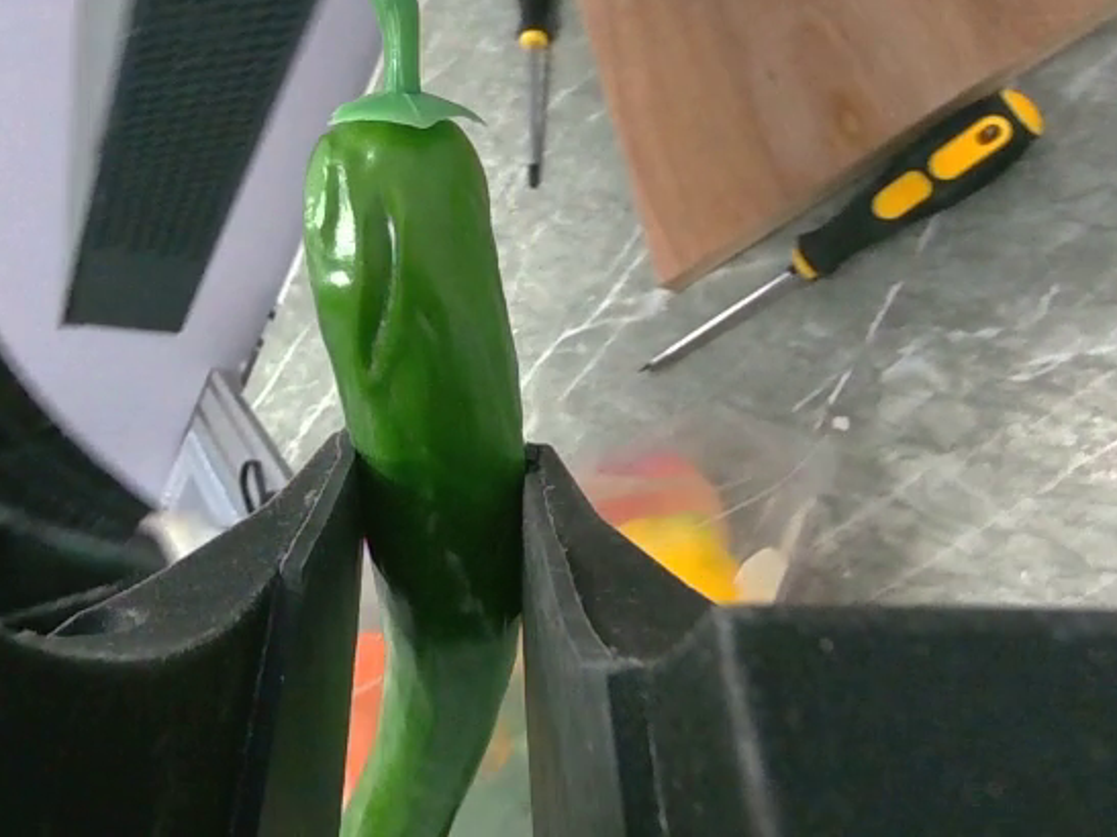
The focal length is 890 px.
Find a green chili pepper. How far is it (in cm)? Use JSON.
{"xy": [417, 327], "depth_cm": 11.9}
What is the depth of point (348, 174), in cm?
11.6
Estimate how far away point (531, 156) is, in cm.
56.1
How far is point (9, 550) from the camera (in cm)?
24.5
